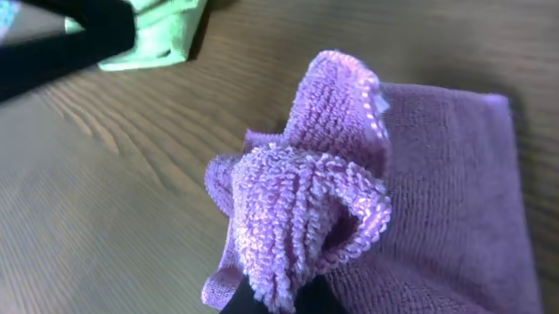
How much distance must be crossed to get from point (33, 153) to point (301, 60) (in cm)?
36.7

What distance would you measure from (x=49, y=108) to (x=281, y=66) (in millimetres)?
345

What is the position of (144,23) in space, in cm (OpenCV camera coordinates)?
(-12.4, -12.3, 26.4)

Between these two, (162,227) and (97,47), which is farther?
(162,227)

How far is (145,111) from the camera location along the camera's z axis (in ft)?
0.918

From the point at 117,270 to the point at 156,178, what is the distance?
0.082 metres

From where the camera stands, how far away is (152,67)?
29.4 cm

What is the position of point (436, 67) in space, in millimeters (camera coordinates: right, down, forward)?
(91, -52, 167)

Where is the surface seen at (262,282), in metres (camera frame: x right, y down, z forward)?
(-0.004, 0.030, 0.068)

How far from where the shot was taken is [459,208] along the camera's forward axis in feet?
0.419

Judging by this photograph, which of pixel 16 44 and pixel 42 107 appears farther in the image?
pixel 42 107

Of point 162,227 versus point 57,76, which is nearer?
point 57,76

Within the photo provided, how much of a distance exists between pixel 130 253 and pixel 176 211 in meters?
0.057

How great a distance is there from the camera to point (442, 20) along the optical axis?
173mm

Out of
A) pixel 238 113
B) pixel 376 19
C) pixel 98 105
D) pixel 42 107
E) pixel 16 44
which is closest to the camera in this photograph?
pixel 16 44

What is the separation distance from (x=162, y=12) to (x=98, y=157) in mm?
158

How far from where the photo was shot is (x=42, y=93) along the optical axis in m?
0.399

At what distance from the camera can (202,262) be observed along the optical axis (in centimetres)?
20.2

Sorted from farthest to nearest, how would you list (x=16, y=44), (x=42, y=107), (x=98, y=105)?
(x=42, y=107) > (x=98, y=105) > (x=16, y=44)

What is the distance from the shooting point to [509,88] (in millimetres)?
148

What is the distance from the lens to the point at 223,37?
259 millimetres

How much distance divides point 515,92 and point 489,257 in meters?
0.085

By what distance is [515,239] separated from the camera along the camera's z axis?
125 millimetres
